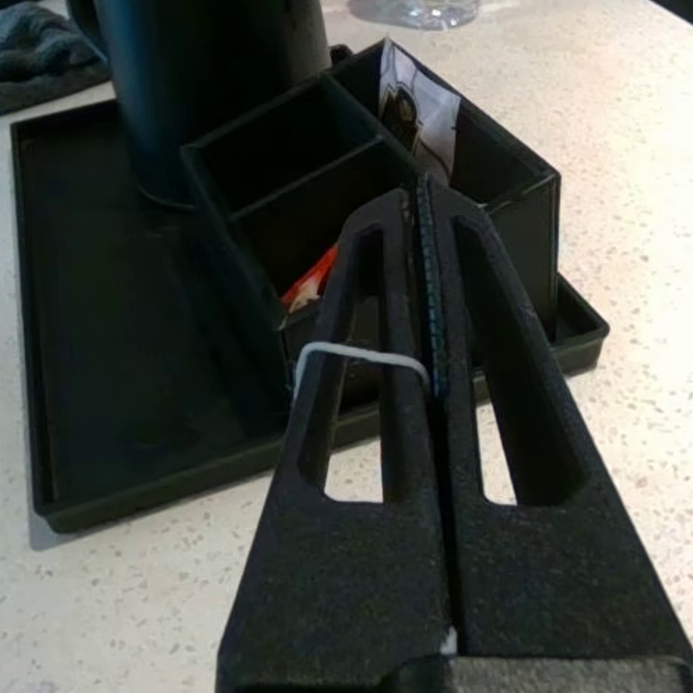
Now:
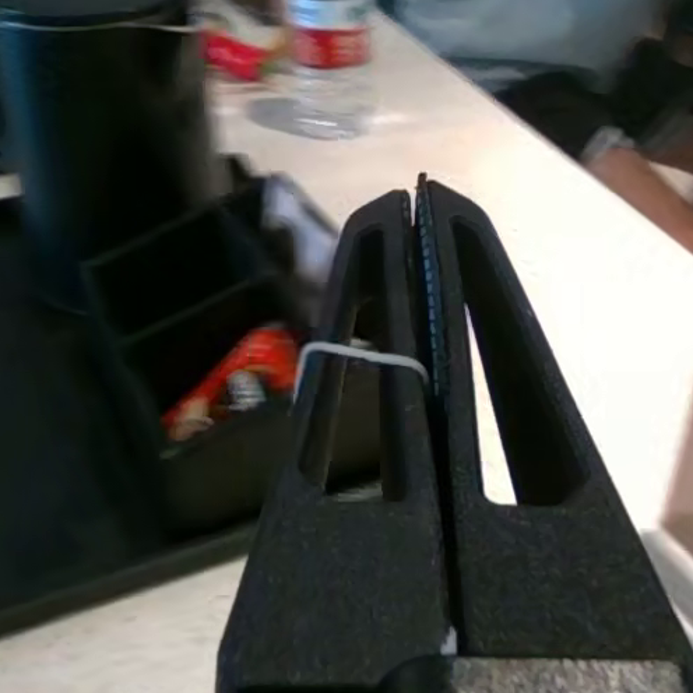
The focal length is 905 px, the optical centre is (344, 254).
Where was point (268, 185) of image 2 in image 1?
[385, 51]
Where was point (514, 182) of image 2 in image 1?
[649, 63]
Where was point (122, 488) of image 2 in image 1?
[235, 374]
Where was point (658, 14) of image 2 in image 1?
out of view
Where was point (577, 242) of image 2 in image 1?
out of view
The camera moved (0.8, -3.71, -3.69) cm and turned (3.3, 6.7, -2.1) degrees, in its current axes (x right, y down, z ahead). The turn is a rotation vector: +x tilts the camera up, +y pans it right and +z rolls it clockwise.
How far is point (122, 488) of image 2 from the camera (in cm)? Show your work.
In image 1: (235, 374)
Lens distortion: small
Without the rotation = (235, 374) rotated by (-3.3, -6.7, 2.1) degrees = (119, 425)
Shift in y = 425 - 488 = -63 px
Pixels from centre = 425 - 254 = 171 px
Depth = (focal length * move down - pixels from centre * move ahead) / shift = (905 * (-3.71) - 171 * (-3.69)) / (-63) = (-3357.55 - (-630.99)) / (-63) = -2726.56 / (-63) = 43.3 cm
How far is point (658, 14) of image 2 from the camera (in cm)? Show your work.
In image 1: out of view, so can't triangulate
Estimated depth ~ 118.4 cm
